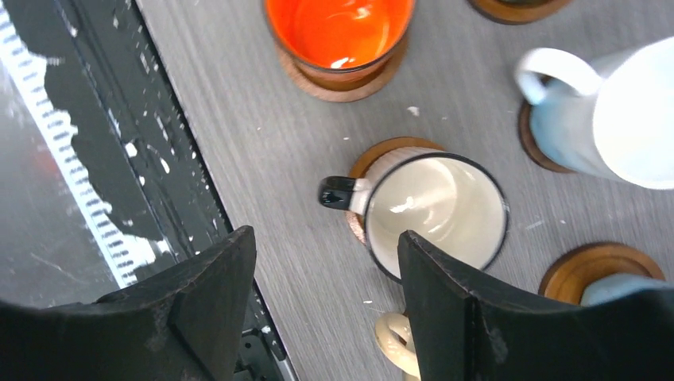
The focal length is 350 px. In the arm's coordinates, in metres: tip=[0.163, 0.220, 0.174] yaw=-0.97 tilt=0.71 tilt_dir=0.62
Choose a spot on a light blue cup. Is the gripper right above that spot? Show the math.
Light blue cup: at (605, 111)
Where the gripper would land: (329, 204)
Error right in the image: about 0.165 m
Error up in the image: about 0.059 m
Image right, in the arm's axes = (cos(yaw), sin(yaw)) = (cos(-0.97), sin(-0.97)) = (0.565, -0.825)
Image up, in the arm's axes = (-sin(yaw), cos(yaw)) = (0.825, 0.565)
Move = error right * image right + error up * image up = 0.165 * (0.565, -0.825) + 0.059 * (0.825, 0.565) = (0.142, -0.103) m
New position = tip + move = (0.163, 0.220) + (0.142, -0.103) = (0.305, 0.117) m
Distance to move = sqrt(0.142^2 + (-0.103)^2) = 0.175 m
Lined up (within 0.02 m)? 0.175 >= 0.02, so no
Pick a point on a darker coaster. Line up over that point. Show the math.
Darker coaster: at (528, 139)
Where the gripper would land: (329, 204)
Error right in the image: about 0.167 m
Error up in the image: about 0.042 m
Image right, in the arm's axes = (cos(yaw), sin(yaw)) = (cos(-0.97), sin(-0.97)) = (0.565, -0.825)
Image up, in the arm's axes = (-sin(yaw), cos(yaw)) = (0.825, 0.565)
Move = error right * image right + error up * image up = 0.167 * (0.565, -0.825) + 0.042 * (0.825, 0.565) = (0.129, -0.114) m
New position = tip + move = (0.163, 0.220) + (0.129, -0.114) = (0.292, 0.106) m
Distance to move = sqrt(0.129^2 + (-0.114)^2) = 0.172 m
Lined up before the move (within 0.02 m)? 0.172 >= 0.02, so no
